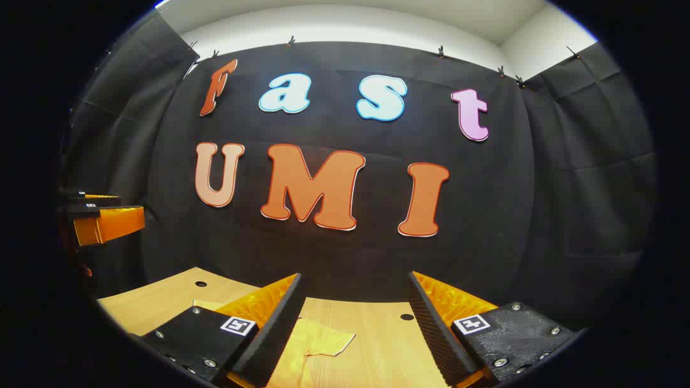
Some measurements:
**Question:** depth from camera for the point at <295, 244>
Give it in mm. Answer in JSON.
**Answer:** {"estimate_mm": 672}

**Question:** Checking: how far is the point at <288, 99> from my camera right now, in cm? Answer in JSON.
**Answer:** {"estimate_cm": 70.2}

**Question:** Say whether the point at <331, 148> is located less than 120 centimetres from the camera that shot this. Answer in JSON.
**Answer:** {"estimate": true}

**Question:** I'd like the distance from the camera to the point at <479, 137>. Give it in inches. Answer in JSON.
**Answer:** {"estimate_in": 25.7}

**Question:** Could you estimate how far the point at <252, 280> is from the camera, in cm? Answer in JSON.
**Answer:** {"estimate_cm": 67.6}

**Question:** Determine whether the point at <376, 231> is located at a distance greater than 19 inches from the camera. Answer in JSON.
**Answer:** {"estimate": true}

